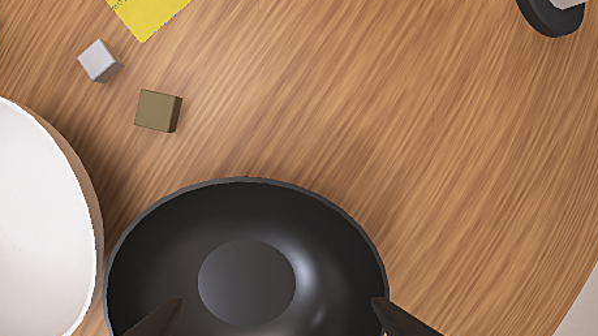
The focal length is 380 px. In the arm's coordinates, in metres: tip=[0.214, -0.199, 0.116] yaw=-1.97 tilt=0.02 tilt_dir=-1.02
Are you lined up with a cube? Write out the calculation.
Cube: at (158, 111)
Going straight down, the gripper lands at: (269, 235)
Error right in the image: about -0.077 m
Error up in the image: about 0.091 m
Image right, in the arm's axes = (cos(yaw), sin(yaw)) = (cos(-1.97), sin(-1.97)) = (-0.389, -0.921)
Image up, in the arm's axes = (-sin(yaw), cos(yaw)) = (0.921, -0.389)
Move = error right * image right + error up * image up = -0.077 * (-0.389, -0.921) + 0.091 * (0.921, -0.389) = (0.114, 0.036) m
Goal = tip + move = (0.214, -0.199) + (0.114, 0.036) = (0.328, -0.163) m
Length of the move = sqrt(0.114^2 + 0.036^2) = 0.120 m
Lined up (within 0.02 m)? 0.120 >= 0.02, so no
